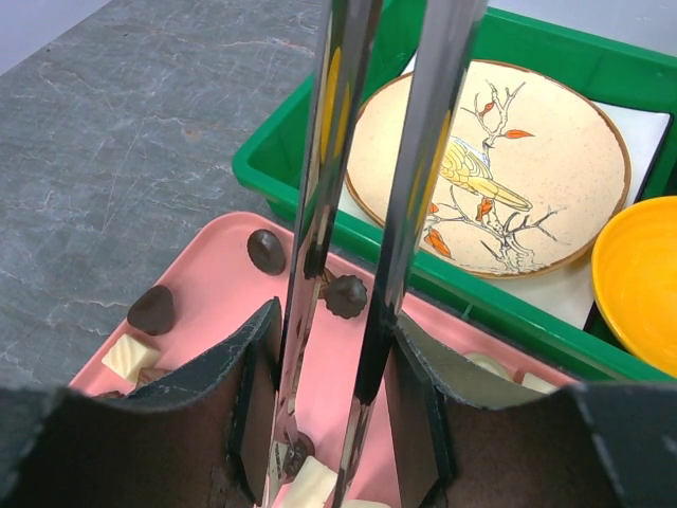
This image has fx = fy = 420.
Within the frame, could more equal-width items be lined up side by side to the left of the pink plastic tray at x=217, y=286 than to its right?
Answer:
no
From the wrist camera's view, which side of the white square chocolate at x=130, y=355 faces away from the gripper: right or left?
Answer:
left
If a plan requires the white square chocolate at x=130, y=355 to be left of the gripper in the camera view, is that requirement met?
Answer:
yes
